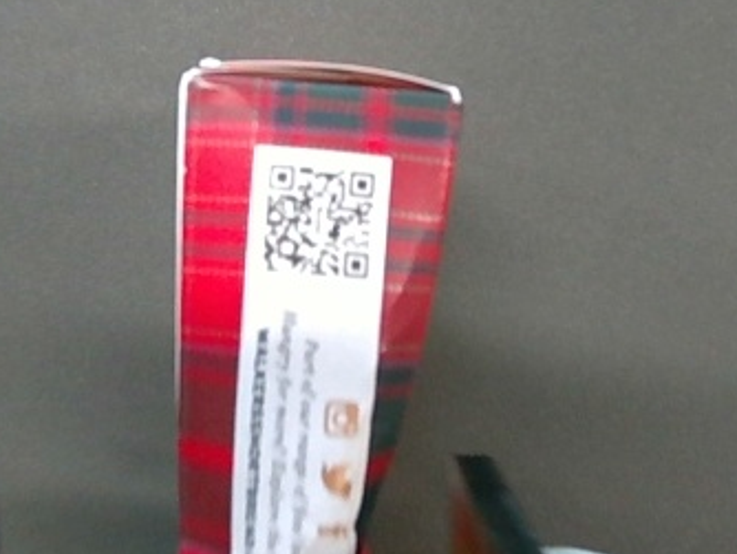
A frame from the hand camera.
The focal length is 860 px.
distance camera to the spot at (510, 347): 9 in
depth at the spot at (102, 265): 9 in
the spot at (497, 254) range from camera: 9 in
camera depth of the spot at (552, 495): 9 in
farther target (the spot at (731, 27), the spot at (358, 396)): the spot at (731, 27)
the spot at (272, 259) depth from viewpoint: 5 in
